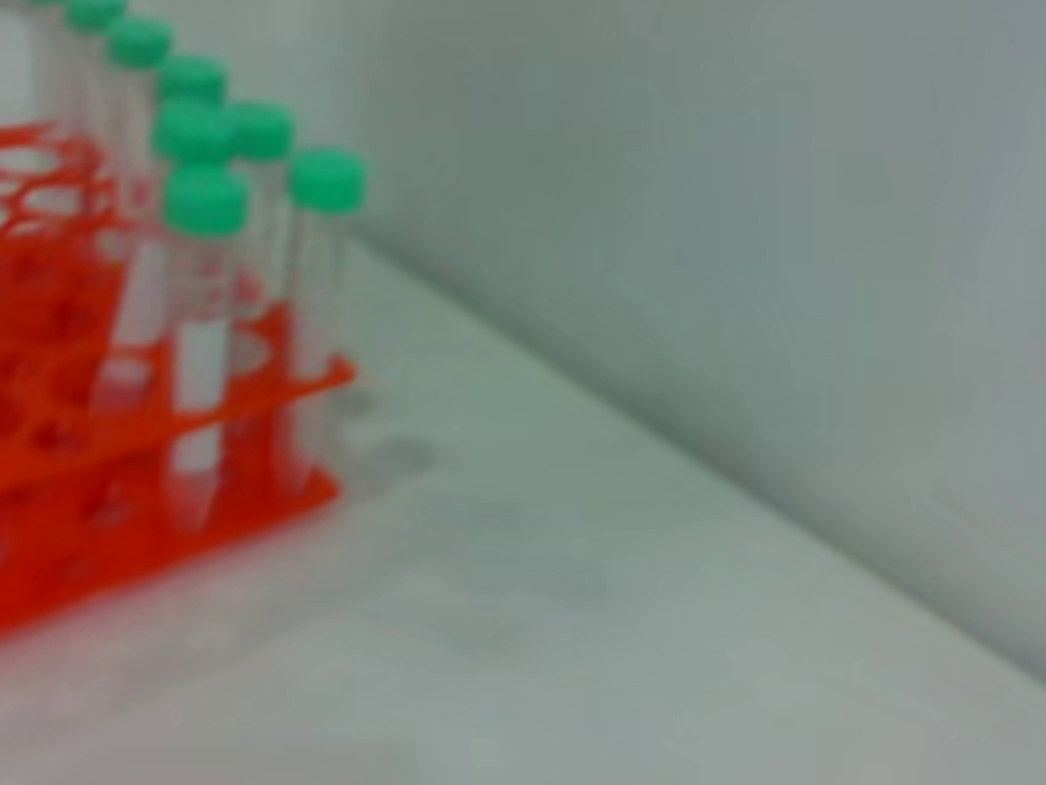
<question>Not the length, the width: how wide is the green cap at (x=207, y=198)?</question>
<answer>0.020 meters.</answer>
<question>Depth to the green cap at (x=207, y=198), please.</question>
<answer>0.271 meters.</answer>
